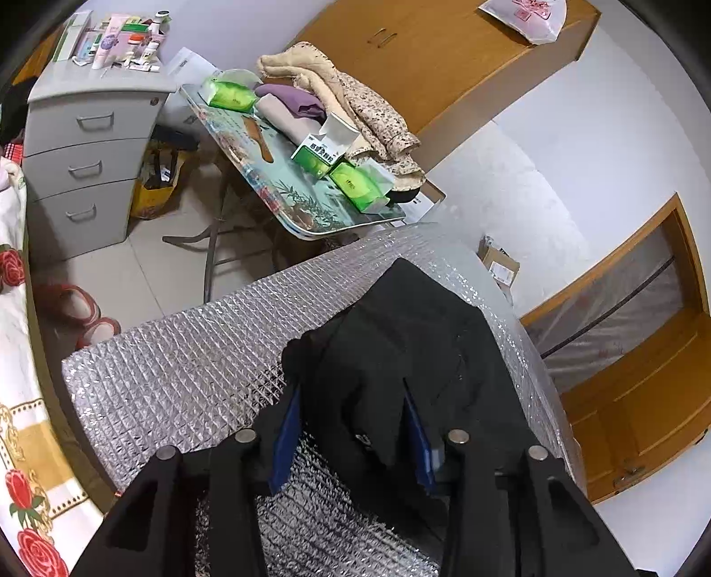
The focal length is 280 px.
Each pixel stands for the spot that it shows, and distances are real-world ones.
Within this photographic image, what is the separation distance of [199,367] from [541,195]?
1.549 m

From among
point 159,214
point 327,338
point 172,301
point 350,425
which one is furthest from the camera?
point 159,214

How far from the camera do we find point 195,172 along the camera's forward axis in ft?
3.532

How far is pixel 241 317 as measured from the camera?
0.342 ft

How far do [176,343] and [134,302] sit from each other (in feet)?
2.591

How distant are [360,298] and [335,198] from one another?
1.541 feet

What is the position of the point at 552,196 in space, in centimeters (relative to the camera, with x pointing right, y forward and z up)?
(101.3, 109.9, 49.8)

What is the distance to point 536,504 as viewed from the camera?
0.038 meters

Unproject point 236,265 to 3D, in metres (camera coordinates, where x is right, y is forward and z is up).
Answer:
(-0.432, 0.931, 0.090)

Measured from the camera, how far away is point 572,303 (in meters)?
1.371

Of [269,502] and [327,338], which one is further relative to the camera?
[327,338]

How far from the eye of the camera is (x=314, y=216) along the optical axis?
466 mm

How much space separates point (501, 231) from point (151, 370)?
1.511 m

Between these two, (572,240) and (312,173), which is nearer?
(312,173)

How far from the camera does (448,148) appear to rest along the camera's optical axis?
3.880ft

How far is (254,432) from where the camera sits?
2.59 inches

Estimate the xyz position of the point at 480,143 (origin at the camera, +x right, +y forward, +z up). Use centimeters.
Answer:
(65.3, 119.9, 77.7)

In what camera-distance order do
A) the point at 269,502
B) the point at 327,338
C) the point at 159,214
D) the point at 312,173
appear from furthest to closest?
the point at 159,214 → the point at 312,173 → the point at 327,338 → the point at 269,502

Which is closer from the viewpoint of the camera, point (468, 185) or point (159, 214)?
point (159, 214)

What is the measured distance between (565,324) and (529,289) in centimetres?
52.0

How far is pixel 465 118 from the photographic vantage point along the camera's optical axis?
3.016 feet

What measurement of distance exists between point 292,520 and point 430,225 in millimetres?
496

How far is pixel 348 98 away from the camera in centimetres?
59.6
